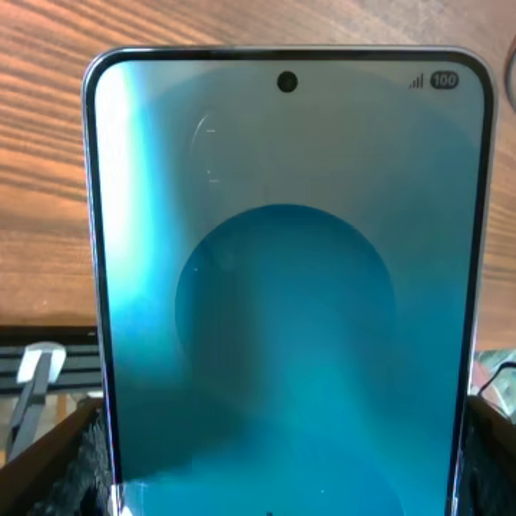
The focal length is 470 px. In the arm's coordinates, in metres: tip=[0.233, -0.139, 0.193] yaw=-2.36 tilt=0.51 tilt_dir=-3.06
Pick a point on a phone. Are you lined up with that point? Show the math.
Phone: pixel (288, 162)
Where the gripper would land: (280, 423)
Offset right in the picture: about 0.012 m
Offset up in the picture: about 0.046 m
Picture right, in the arm's axes = (cos(yaw), sin(yaw)) = (cos(-2.36), sin(-2.36)) = (-0.710, -0.704)
Picture up, in the arm's axes = (-sin(yaw), cos(yaw)) = (0.704, -0.710)
Move = offset right * picture right + offset up * picture up = 0.012 * (-0.710, -0.704) + 0.046 * (0.704, -0.710) = (0.024, -0.041) m
New position = tip + move = (0.233, -0.139) + (0.024, -0.041) = (0.257, -0.180) m
Distance to move = sqrt(0.024^2 + (-0.041)^2) = 0.048 m
Lined up (within 0.02 m)? 0.048 >= 0.02, so no
